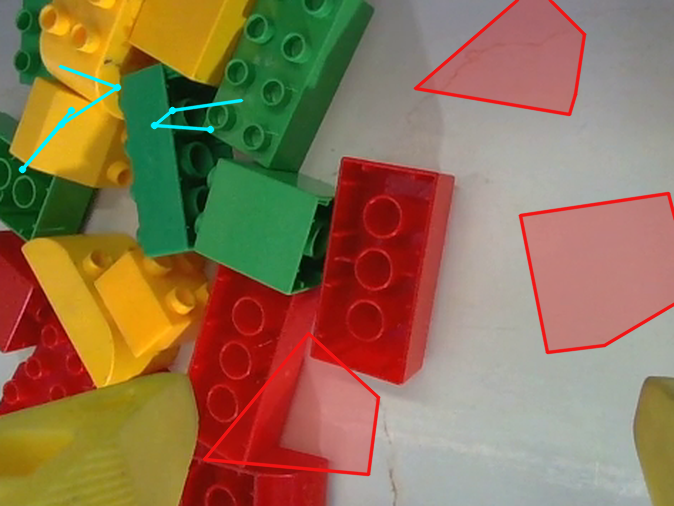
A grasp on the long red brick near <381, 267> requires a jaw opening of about 3 cm.
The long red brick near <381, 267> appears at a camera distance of 17 cm.
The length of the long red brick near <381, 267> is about 6 cm.
